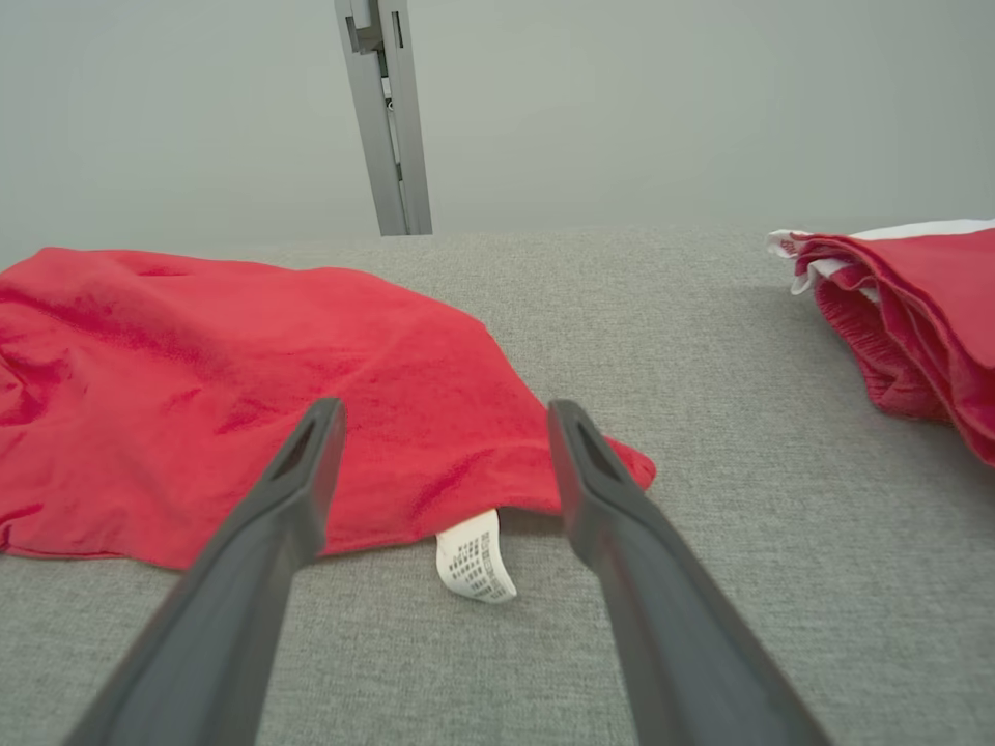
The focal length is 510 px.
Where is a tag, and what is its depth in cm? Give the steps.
Position in the image: (472, 568)
Opposite edges: (462, 523), (482, 600)
Size in pixels = √((482 - 462)² + (600 - 523)²) = 80 px
True size ≈ 2.4 cm
Distance from the camera = focal length · true size / size in pixels = 510 · 2.4 / 80 = 15.3 cm
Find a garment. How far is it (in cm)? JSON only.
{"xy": [98, 390], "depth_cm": 22.6}
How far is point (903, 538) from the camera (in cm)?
16.3
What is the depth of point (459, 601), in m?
0.166
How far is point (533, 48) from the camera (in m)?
0.562
